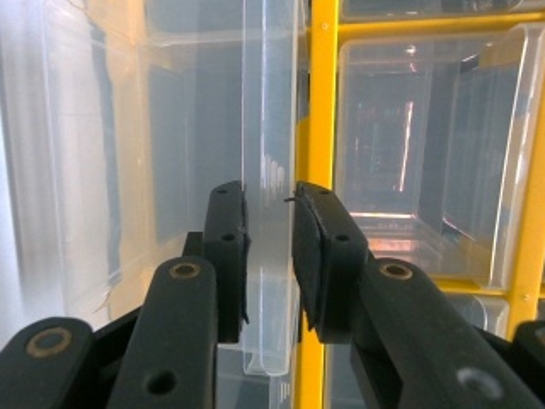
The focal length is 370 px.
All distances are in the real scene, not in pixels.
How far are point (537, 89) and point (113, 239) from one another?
0.215 metres

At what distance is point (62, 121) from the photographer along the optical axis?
6.31 inches

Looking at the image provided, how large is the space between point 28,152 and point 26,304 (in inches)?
2.43

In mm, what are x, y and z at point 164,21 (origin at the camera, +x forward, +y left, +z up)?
(186, 56, 95)

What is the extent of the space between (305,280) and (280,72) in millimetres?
48

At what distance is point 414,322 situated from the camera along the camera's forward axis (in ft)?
0.191

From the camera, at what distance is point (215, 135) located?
0.607ft

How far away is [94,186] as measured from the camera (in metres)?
0.185

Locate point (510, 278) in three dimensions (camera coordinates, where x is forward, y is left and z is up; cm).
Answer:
(18.0, -10.9, -3.4)

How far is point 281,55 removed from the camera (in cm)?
8.5

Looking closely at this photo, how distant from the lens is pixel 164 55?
186mm

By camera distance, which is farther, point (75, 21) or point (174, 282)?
point (75, 21)

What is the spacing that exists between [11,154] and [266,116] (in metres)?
0.108

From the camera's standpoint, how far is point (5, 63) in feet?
0.423

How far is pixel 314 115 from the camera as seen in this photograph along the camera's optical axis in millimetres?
174

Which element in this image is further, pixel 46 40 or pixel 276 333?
pixel 46 40

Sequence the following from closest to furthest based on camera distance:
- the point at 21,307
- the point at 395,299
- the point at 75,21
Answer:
the point at 395,299, the point at 21,307, the point at 75,21

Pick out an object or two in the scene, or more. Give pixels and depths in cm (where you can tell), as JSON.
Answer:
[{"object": "yellow frame post", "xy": [322, 103], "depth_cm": 17.3}, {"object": "thin clear wall", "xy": [269, 171]}]
